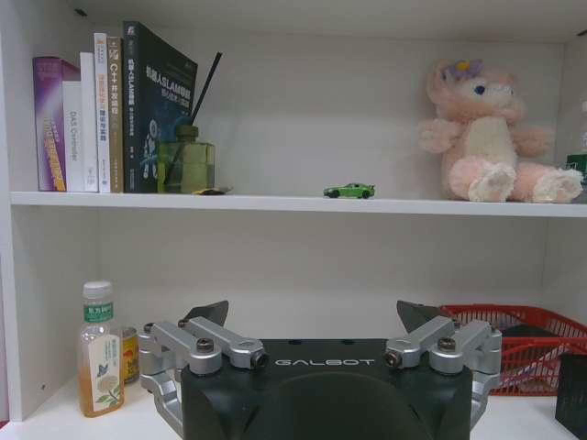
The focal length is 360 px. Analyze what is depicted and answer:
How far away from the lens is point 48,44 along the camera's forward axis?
0.58 meters

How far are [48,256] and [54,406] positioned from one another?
0.24 m

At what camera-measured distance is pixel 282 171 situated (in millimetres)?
748

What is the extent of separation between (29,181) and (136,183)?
0.16 meters

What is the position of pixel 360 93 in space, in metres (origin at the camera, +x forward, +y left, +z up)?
(0.737, -0.137, 0.268)

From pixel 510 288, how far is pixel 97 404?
2.707ft

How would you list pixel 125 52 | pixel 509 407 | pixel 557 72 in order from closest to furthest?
1. pixel 125 52
2. pixel 509 407
3. pixel 557 72

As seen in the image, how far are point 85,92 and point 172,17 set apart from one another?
23.7 cm

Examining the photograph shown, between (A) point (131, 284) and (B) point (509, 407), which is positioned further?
(A) point (131, 284)

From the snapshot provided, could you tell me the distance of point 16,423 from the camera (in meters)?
0.54

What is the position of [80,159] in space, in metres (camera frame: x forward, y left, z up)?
(0.558, 0.332, 0.101)

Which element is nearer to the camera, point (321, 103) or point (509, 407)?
point (509, 407)

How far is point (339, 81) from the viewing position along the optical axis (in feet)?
2.40

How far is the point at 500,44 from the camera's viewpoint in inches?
28.79

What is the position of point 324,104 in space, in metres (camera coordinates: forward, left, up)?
(0.737, -0.061, 0.247)

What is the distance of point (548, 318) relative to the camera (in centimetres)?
74.8

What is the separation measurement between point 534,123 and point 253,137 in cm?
58.7

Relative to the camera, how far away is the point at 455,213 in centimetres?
52.5

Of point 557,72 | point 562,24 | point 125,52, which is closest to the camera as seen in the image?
point 125,52

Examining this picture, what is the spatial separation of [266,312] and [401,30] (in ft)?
2.06

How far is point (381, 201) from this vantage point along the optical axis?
51.8 centimetres

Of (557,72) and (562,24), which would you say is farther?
(557,72)

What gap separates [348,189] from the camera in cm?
57.4
